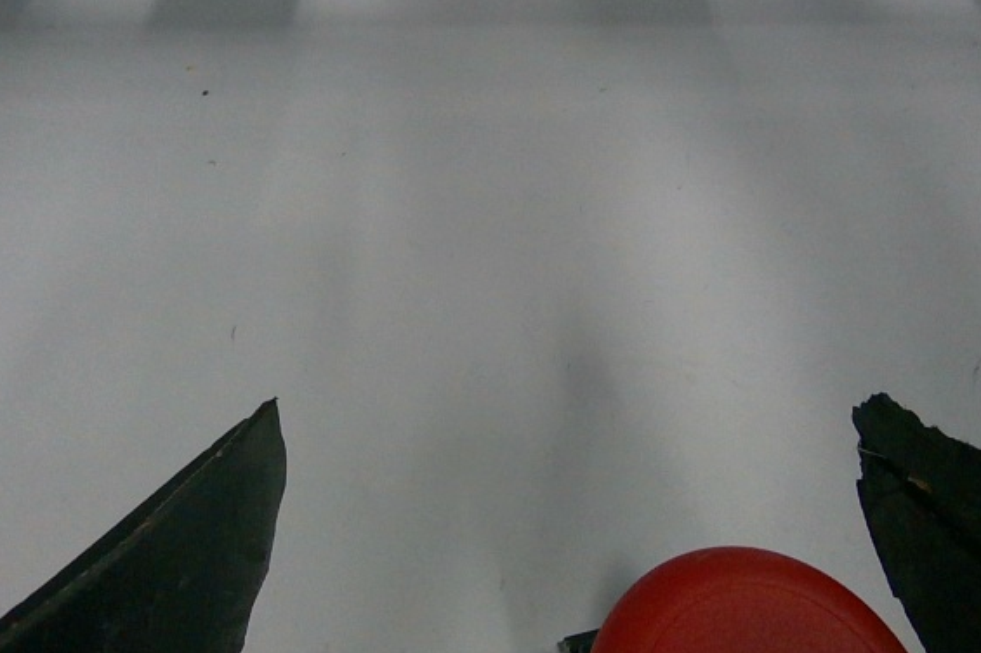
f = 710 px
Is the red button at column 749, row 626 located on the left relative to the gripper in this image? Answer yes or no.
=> no
